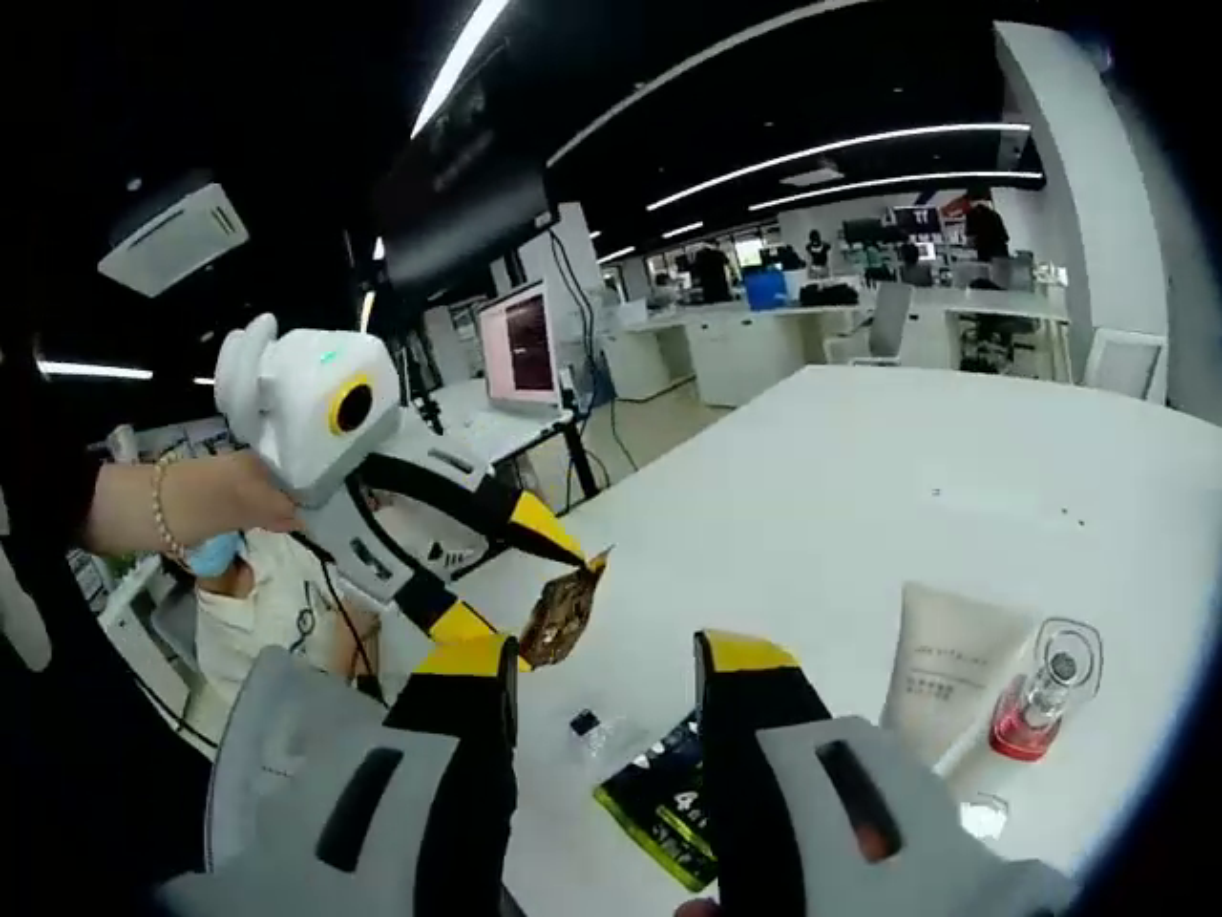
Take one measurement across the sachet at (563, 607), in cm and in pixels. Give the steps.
Actual size ≈ 2.5 cm
Edge pixels: (540, 596), (588, 620)
Size in pixels = √((588 − 540)² + (620 − 596)²) = 54 px
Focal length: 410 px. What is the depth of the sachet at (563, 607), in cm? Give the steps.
Depth = focal length × actual size / size in pixels = 410 × 2.5 / 54 = 19.0 cm
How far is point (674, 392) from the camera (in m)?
3.862
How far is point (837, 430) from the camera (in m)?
0.638
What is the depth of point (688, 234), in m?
4.945
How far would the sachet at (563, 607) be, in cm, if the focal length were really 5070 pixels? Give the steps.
Depth = focal length × actual size / size in pixels = 5070 × 2.5 / 54 = 234.7 cm
